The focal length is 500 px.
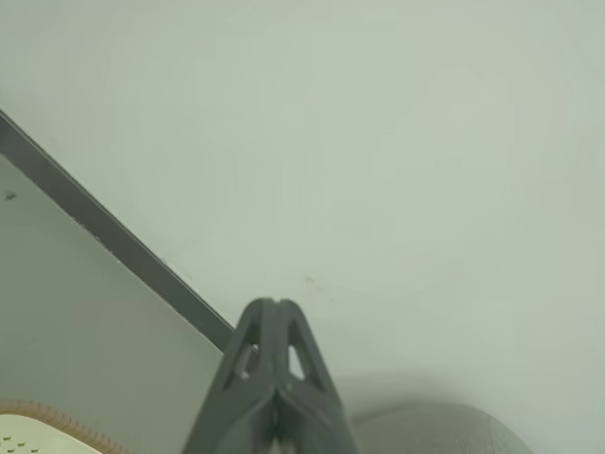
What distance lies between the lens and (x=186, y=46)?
57.1cm

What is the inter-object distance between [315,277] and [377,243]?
10.1 centimetres

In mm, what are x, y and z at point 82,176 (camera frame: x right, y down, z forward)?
(-294, -68, 665)

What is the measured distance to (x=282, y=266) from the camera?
0.701m

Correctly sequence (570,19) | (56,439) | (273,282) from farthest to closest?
(273,282)
(570,19)
(56,439)

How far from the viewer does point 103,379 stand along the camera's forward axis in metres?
0.598

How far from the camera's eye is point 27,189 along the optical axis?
2.164 feet

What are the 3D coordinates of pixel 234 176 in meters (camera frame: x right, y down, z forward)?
(-0.086, -0.062, 0.643)

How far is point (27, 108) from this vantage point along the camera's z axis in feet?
2.046

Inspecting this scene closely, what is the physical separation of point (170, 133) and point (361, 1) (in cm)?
26.1

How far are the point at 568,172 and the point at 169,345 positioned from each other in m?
0.569

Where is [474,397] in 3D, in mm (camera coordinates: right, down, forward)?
(277, 274, 782)

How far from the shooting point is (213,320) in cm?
76.6

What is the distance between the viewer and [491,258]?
0.659 meters

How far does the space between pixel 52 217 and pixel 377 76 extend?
0.459 metres

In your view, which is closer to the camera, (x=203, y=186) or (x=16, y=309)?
(x=16, y=309)

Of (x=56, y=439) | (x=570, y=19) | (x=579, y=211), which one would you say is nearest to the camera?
(x=56, y=439)

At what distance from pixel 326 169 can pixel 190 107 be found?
17.7cm

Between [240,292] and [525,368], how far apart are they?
43.9 centimetres

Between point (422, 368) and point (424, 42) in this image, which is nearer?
point (424, 42)

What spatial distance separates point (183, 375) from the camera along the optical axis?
712mm

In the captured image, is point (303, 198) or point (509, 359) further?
point (509, 359)

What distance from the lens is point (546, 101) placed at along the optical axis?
0.560 meters
